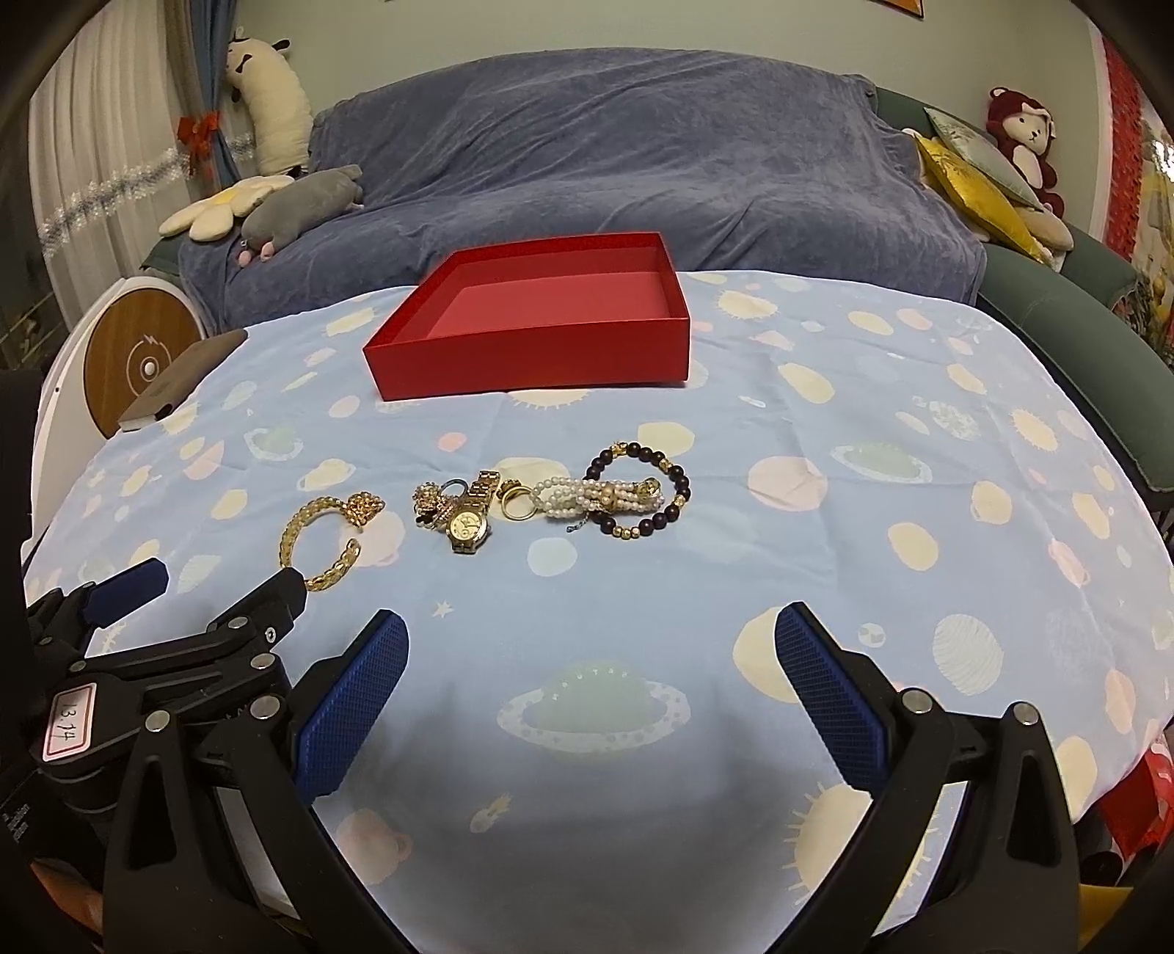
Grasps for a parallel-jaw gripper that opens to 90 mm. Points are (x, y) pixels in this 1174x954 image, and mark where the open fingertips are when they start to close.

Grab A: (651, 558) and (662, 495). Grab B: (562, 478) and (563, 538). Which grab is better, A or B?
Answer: B

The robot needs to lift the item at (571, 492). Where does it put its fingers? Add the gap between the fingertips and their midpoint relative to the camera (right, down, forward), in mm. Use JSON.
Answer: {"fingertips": [[586, 469], [594, 546]], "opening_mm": 54, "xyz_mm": [2, 15, 234]}

